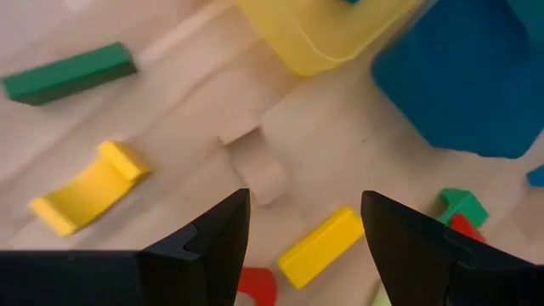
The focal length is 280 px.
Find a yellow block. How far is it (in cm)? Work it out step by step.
Pixel: (307, 259)
Edge pixels: (311, 233), (333, 259)
Apparent size = sqrt((333 - 311)^2 + (259 - 233)^2) = 34 px
True size: about 2.7 cm
Distance = focal length * true size / apparent size = 280 * 2.7 / 34 = 22.2 cm
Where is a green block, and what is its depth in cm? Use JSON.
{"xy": [53, 81], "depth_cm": 17.3}
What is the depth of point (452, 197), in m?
0.24
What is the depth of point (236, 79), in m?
0.22
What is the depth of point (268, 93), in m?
0.23
